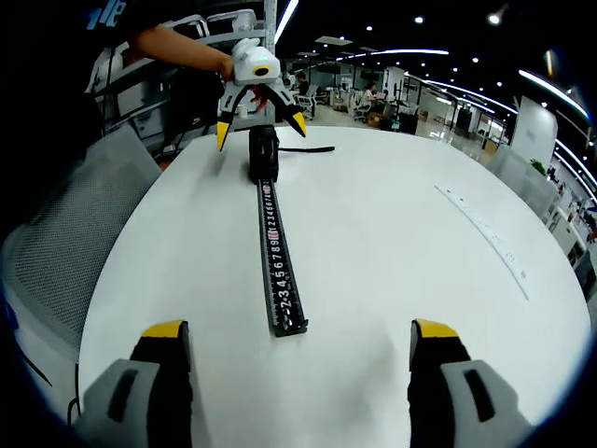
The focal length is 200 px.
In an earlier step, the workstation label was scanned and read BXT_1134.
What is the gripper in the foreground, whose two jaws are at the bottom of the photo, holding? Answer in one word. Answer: Nothing
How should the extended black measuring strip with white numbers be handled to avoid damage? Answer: Gently, without bending or creasing it.
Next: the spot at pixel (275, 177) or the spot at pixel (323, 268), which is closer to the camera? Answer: the spot at pixel (323, 268)
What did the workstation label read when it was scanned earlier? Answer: The workstation label read BXT_1134.
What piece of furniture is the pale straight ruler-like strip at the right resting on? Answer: The pale strip is resting on the white table.
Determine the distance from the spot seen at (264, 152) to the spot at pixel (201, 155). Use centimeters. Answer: roughly 25.9 centimeters
